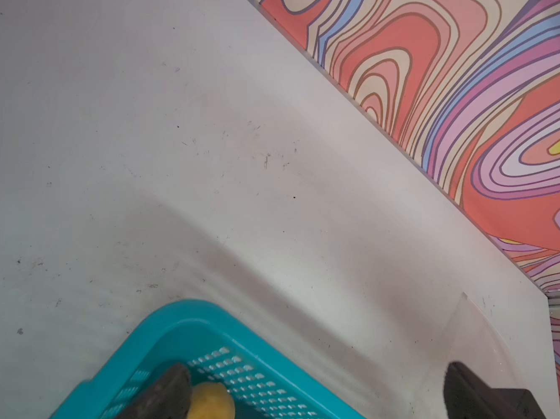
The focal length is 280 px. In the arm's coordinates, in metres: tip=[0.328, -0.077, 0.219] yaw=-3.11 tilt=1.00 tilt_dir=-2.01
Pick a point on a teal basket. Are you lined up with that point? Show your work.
Teal basket: pixel (192, 333)
Going straight down, the gripper lands at: (191, 360)
Error right in the picture ≈ -0.010 m
Error up in the picture ≈ 0.016 m
Picture right, in the arm's axes = (cos(yaw), sin(yaw)) = (cos(-3.11), sin(-3.11)) = (-1.000, -0.032)
Picture up, in the arm's axes = (-sin(yaw), cos(yaw)) = (0.032, -1.000)
Move = error right × picture right + error up × picture up = -0.010 × (-1.000, -0.032) + 0.016 × (0.032, -1.000) = (0.011, -0.016) m
Goal = tip + move = (0.328, -0.077) + (0.011, -0.016) = (0.339, -0.093) m
Length of the move = √(0.011² + (-0.016)²) = 0.019 m
Lined up (within 0.02 m)? 0.019 < 0.02, so yes
